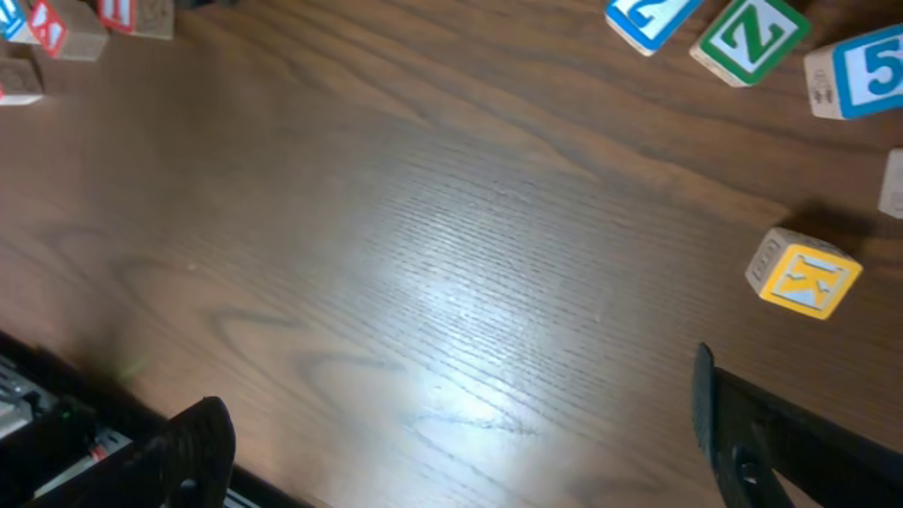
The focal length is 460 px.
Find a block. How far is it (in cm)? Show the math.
Location: (854, 68)
Opposite edges: (850, 40), (868, 115)
Apparent size = √((868 - 850)² + (115 - 40)²) = 77 px
True size ≈ 3.1 cm
Distance from the camera = focal length · true size / apparent size = 460 · 3.1 / 77 = 18.5 cm
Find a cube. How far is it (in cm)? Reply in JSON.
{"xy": [800, 273], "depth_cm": 20.9}
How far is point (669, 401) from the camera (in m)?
0.28
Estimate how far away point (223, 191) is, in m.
0.35
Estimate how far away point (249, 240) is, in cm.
35.7
